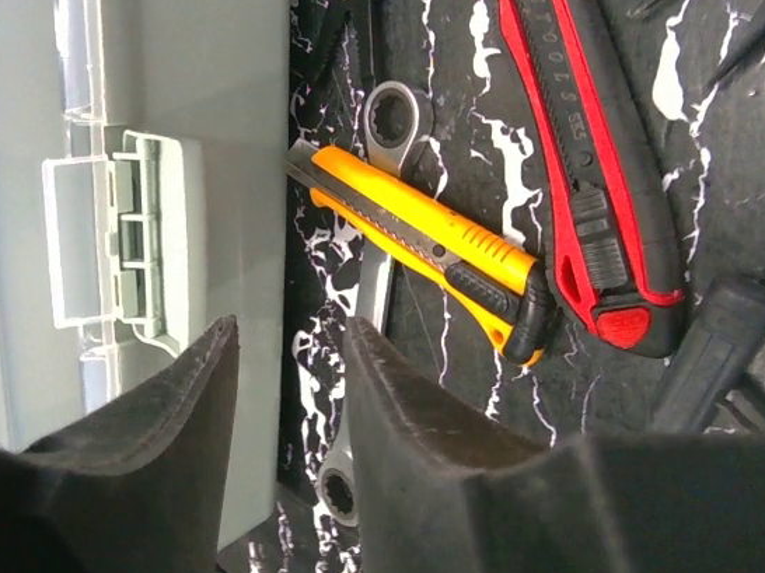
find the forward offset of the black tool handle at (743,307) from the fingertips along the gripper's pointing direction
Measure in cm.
about 1.4 cm
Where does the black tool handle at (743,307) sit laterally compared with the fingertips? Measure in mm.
137 mm to the right
